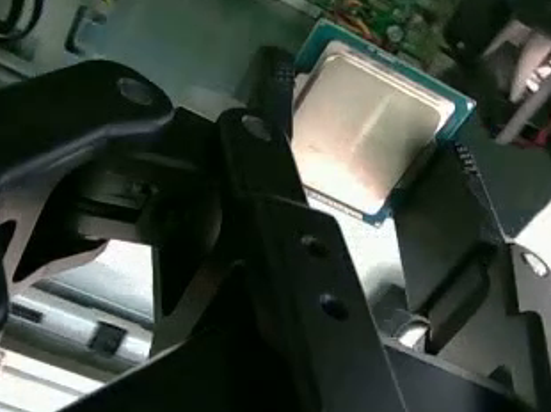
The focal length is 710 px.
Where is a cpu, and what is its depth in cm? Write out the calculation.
Position in the image: (361, 118)
Edges: (323, 196), (397, 61)
Size in pixels = sqrt((397 - 323)^2 + (196 - 61)^2) = 154 px
Real size ≈ 3.4 cm
Depth = focal length * real size / size in pixels = 710 * 3.4 / 154 = 15.7 cm
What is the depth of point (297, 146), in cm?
14.9
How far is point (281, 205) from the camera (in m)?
0.094
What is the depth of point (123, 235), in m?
0.107
